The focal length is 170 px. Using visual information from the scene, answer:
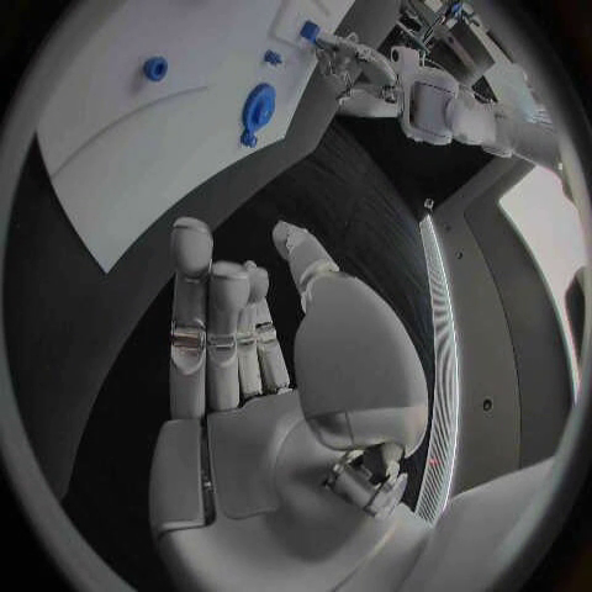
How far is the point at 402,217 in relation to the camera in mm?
1810

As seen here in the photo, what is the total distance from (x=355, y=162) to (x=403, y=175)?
1053mm

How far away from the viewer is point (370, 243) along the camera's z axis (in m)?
1.192

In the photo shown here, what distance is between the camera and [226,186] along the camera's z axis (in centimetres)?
26.9

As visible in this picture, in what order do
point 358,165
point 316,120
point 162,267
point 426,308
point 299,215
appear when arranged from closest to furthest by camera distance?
point 162,267, point 316,120, point 299,215, point 426,308, point 358,165

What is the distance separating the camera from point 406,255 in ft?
4.756

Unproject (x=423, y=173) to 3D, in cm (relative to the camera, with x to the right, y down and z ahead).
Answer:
(203.8, -151.1, 180.5)

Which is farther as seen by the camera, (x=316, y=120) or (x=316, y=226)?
(x=316, y=226)

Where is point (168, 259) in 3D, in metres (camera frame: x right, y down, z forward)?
(-0.202, -0.048, 0.227)

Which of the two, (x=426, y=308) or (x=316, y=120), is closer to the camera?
(x=316, y=120)

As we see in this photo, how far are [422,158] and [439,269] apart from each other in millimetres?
1414

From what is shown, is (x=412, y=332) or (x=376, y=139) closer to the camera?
(x=412, y=332)

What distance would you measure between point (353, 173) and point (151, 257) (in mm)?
1909

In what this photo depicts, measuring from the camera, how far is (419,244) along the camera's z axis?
1.815m

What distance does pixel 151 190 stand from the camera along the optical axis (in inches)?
4.73

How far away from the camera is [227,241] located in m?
0.690

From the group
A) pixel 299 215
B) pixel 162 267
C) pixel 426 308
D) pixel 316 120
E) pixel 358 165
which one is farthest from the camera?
pixel 358 165

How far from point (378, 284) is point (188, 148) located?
1.176m

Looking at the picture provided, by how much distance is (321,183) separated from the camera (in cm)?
118.3

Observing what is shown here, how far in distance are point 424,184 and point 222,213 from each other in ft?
9.925

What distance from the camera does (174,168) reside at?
132 mm

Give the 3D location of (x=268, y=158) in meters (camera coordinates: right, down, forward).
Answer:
(-0.055, -0.261, 0.342)

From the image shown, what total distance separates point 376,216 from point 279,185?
1.011 metres
